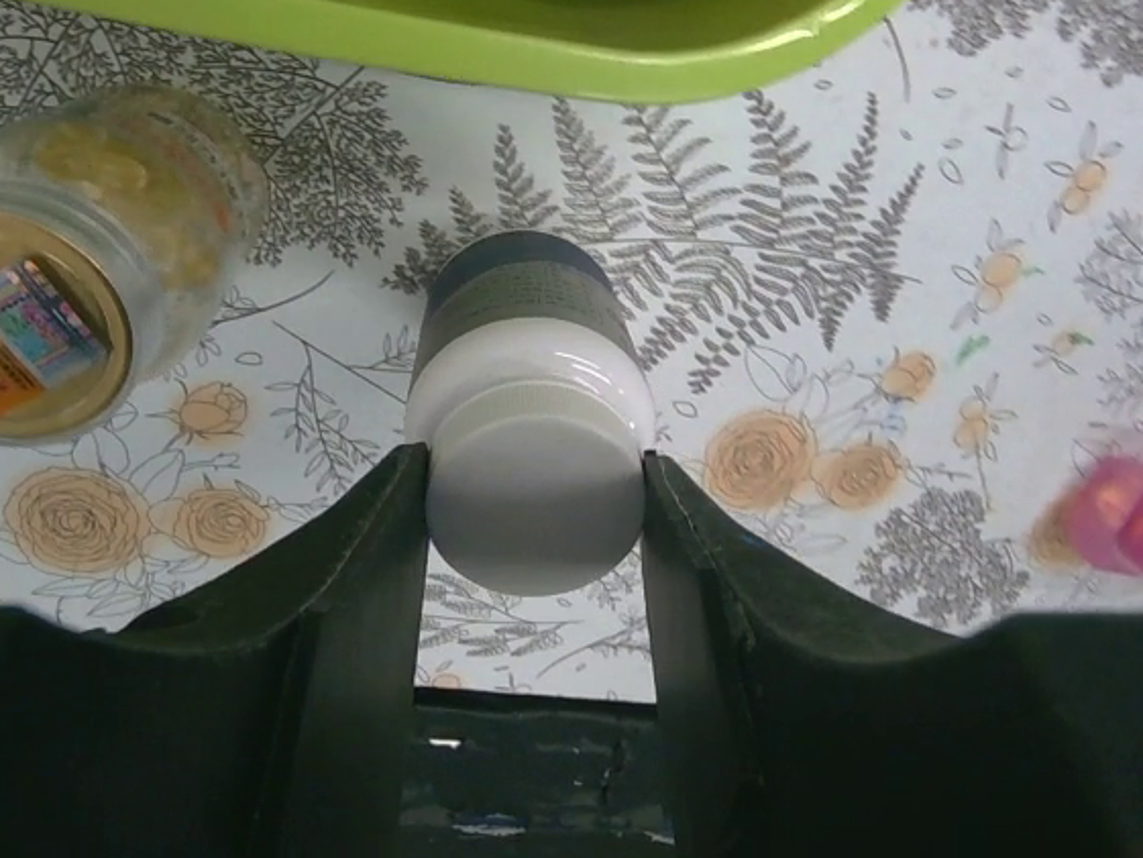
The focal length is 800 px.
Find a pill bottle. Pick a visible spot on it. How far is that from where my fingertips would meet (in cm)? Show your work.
Where the fingertips would meet: pixel (537, 473), depth ≈ 14.9 cm
Pill bottle: pixel (530, 408), depth ≈ 13.1 cm
Ahead = object depth - fingertip depth = 13.1 - 14.9 = -1.8 cm
Right of the fingertips ≈ -0.1 cm
Down from the fingertips ≈ -1.3 cm
Total distance = sqrt(ahead^2 + right^2 + down^2) = sqrt((-1.8)^2 + (-0.1)^2 + (-1.3)^2) = 2.2 cm
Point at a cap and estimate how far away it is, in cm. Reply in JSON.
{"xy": [534, 502], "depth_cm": 13.7}
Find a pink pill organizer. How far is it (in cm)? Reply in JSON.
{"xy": [1137, 520], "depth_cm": 28.7}
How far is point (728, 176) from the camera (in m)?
0.224
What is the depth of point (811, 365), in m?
0.257
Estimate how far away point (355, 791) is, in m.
0.091
